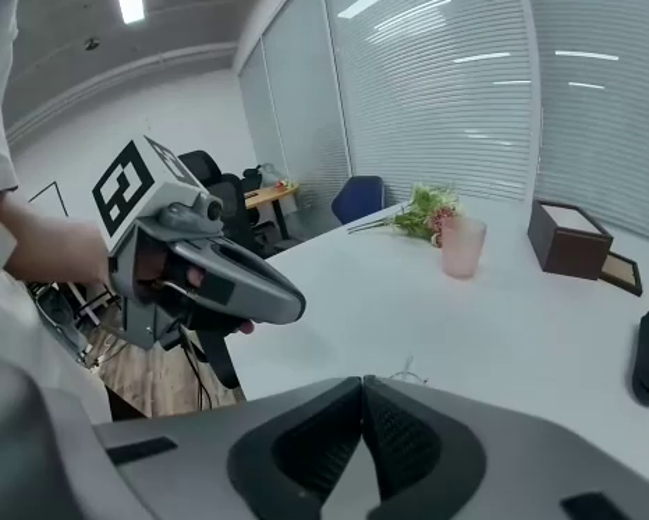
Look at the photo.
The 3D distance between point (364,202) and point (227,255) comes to 1157 mm.
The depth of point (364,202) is 1245 mm.
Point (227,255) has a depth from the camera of 189 mm.
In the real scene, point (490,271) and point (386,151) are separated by 1008 mm, point to point.
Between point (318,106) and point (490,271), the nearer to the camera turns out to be point (490,271).
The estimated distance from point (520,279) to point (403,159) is 947 mm.
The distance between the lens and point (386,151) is 1103 mm.
